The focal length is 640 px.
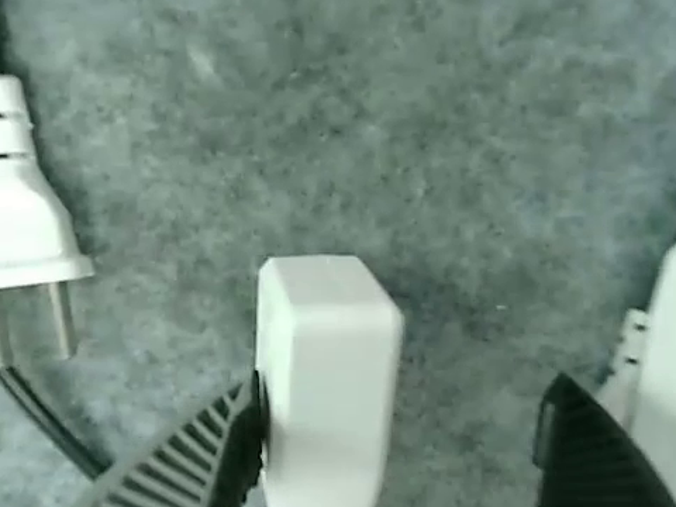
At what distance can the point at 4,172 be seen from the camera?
11.1 cm

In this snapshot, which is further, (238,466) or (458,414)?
(458,414)

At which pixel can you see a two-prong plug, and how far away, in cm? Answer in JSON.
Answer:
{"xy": [14, 231], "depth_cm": 11.2}

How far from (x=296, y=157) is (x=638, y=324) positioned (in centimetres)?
7.8

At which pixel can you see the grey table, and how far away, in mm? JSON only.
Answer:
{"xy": [448, 111], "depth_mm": 119}

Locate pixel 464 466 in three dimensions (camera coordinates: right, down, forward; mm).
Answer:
(29, 50, 149)

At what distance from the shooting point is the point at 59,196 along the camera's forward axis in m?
0.121

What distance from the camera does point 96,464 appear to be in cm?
14.0

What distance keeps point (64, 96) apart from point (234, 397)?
0.062 meters

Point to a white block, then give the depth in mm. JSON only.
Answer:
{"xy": [324, 393], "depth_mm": 109}

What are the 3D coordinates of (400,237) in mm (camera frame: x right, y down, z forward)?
(12, -3, 127)

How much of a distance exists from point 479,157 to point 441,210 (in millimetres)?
12

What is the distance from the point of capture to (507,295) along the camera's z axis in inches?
5.22

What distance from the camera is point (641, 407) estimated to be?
130 millimetres

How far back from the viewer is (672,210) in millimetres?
127

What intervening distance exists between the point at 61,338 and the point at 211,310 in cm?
3.1

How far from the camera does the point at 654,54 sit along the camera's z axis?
0.385ft

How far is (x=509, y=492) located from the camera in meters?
0.153

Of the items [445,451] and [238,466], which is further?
[445,451]
